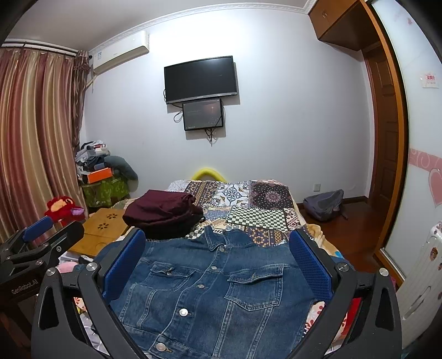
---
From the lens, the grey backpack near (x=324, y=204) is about 4.8 feet away.
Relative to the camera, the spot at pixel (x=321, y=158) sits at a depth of 5.4 feet.
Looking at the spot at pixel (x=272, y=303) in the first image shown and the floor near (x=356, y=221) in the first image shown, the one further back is the floor near (x=356, y=221) in the first image shown.
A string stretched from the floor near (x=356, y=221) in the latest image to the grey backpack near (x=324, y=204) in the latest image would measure 1.6 feet.
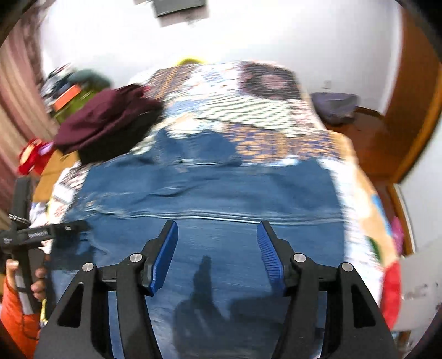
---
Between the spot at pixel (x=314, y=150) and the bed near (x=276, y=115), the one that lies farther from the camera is the bed near (x=276, y=115).
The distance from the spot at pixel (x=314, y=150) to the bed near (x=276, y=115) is 0.8 feet.
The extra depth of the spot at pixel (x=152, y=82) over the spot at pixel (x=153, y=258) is 1.7 feet.
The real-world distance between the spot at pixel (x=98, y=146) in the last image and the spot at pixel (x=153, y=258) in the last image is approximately 1.4 feet.
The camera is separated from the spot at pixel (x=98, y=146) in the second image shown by 1.2 feet.
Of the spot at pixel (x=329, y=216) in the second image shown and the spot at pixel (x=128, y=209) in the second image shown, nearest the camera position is the spot at pixel (x=329, y=216) in the second image shown.
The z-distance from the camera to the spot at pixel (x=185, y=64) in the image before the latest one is 4.7 feet.
